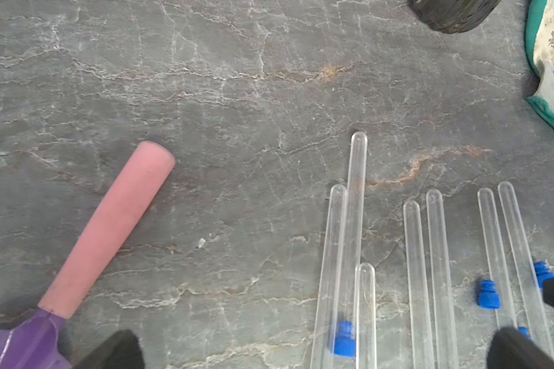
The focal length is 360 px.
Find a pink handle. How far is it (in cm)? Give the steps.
Pixel: (102, 244)
Edges: (90, 220), (124, 242)
Size in the image = sqrt((124 - 90)^2 + (242 - 220)^2) = 40 px
Physical size: about 2.3 cm
Distance from the camera = focal length * physical size / size in the image = 360 * 2.3 / 40 = 20.7 cm
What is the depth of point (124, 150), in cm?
24.1
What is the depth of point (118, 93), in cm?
25.1
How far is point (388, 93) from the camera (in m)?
0.336
